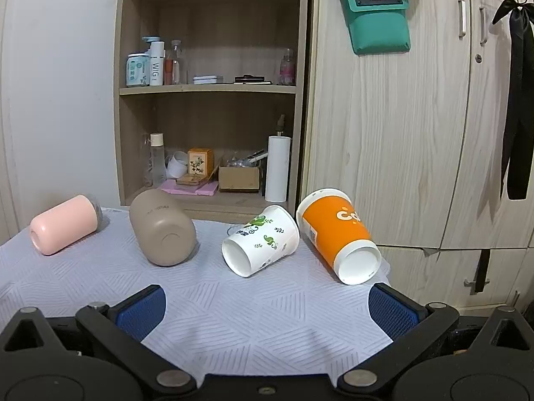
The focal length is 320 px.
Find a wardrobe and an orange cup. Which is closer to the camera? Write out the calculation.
Wardrobe: pixel (417, 112), depth ~ 63.7 cm
Orange cup: pixel (337, 233), depth ~ 38.6 cm
Comparison: 38.6 < 63.7
Closer: orange cup
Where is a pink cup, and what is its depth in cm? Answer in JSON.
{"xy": [65, 228], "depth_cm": 39.1}
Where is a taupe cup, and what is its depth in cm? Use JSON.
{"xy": [161, 233], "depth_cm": 36.3}
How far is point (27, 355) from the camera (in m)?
0.052
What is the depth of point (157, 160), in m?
0.945
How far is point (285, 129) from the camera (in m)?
0.982
